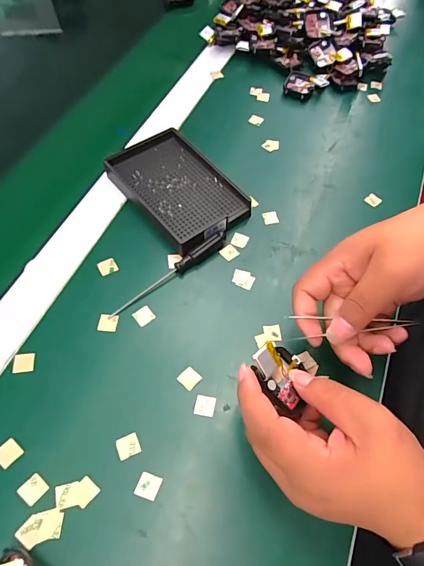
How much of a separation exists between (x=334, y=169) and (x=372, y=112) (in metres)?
0.13

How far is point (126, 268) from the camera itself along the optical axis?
0.37m

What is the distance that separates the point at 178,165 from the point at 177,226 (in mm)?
83

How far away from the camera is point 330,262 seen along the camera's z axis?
0.884 feet

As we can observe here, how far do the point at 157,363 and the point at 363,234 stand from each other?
0.20m

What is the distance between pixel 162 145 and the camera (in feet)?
1.42

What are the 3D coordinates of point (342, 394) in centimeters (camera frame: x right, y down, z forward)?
(8.7, 7.3, 23.2)

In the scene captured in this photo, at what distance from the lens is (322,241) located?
380 millimetres

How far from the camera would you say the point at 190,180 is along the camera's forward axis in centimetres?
40.8

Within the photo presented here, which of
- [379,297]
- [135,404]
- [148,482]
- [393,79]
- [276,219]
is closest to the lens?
[379,297]

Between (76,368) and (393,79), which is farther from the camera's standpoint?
(393,79)

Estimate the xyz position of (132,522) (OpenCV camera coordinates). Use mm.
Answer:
(-54, 168, 263)

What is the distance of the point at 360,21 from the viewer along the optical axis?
1.770 feet

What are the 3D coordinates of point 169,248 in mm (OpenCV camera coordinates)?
(-38, -33, 378)

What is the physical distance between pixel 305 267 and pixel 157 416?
0.20 meters

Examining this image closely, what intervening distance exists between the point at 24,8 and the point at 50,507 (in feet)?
3.06

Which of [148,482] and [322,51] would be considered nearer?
[148,482]

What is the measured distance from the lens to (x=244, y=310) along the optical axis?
344 mm

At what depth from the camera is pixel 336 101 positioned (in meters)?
0.50

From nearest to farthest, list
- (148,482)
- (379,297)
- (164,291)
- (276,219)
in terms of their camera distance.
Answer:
(379,297) < (148,482) < (164,291) < (276,219)

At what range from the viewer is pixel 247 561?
0.25m

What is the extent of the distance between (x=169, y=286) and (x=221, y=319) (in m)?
0.06
